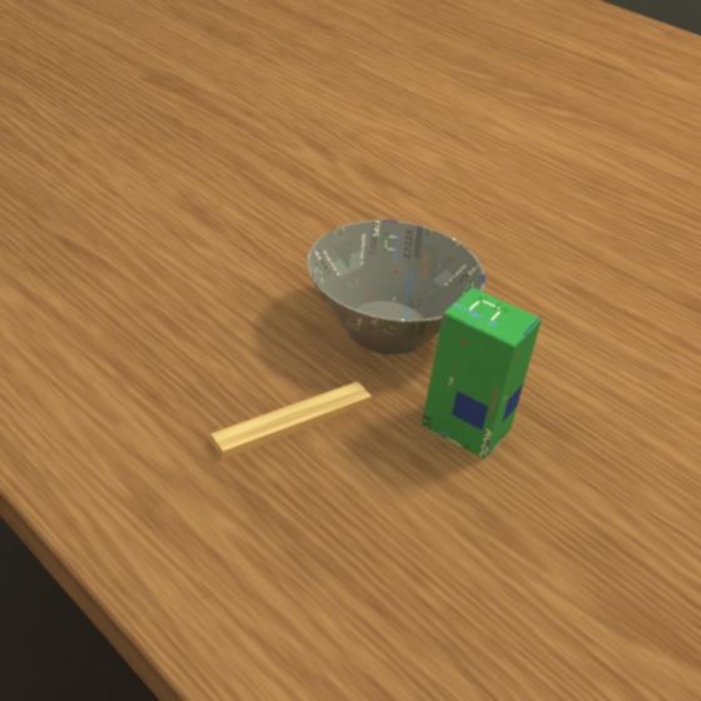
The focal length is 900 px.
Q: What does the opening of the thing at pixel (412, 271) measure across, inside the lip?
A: 4.7 inches
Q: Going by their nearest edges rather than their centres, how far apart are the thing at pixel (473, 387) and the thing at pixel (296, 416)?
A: 1.4 inches
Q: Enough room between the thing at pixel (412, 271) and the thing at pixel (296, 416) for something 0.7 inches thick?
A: yes
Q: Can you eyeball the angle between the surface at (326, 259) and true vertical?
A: 29 degrees
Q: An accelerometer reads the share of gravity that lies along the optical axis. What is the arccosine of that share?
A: 51 degrees
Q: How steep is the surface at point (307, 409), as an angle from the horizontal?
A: 0 degrees
